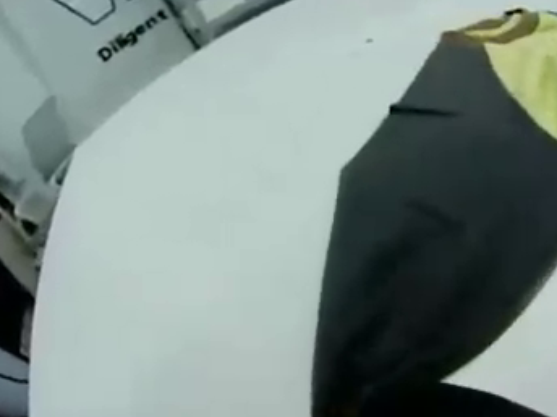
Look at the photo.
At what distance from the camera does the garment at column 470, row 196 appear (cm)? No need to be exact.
15
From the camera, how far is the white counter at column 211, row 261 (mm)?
211
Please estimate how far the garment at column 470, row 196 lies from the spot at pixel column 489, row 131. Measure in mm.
56
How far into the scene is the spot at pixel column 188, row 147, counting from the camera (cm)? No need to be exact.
35
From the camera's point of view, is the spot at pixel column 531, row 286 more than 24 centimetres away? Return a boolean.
False
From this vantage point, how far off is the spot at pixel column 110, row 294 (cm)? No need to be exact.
24
